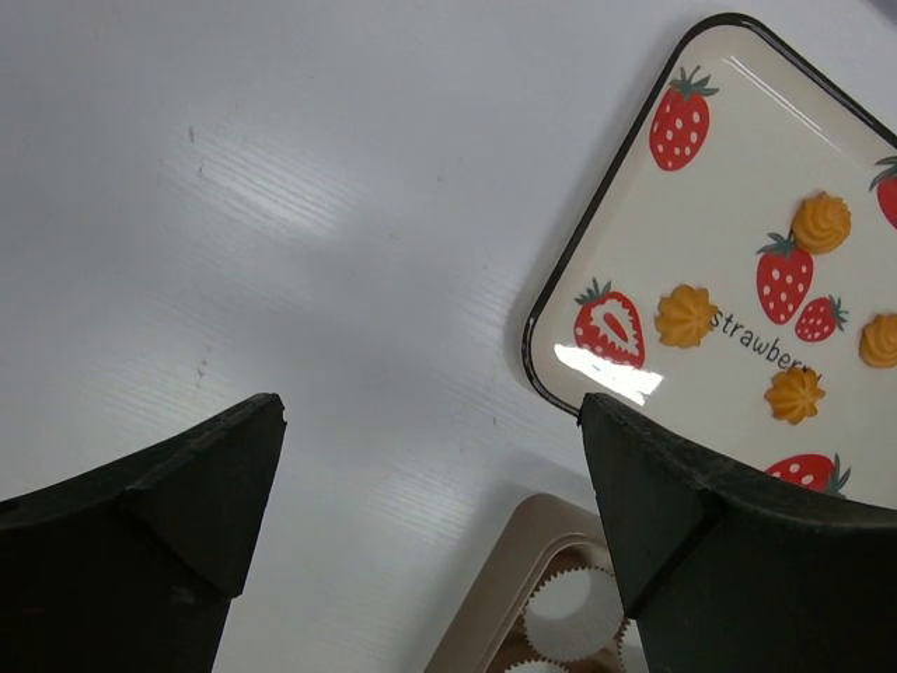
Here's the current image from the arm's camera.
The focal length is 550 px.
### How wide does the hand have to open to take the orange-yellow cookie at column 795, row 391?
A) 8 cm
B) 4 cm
B

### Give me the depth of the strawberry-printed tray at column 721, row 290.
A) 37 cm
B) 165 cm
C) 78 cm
A

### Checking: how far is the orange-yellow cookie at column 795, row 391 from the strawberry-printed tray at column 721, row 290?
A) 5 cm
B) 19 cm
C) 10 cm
C

